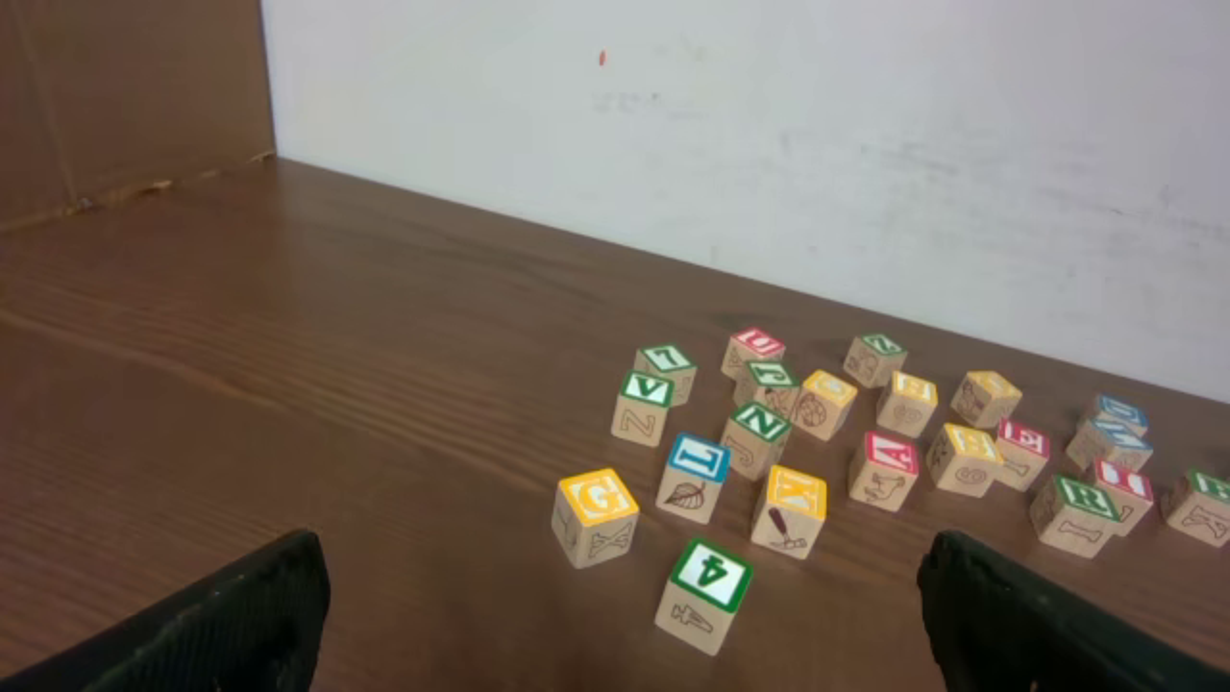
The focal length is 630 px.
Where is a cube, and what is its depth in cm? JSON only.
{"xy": [698, 462], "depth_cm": 32.5}
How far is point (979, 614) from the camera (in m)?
0.08
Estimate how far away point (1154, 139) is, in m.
0.49
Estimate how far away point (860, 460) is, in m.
0.36
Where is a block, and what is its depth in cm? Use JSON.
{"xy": [712, 577], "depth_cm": 26.5}
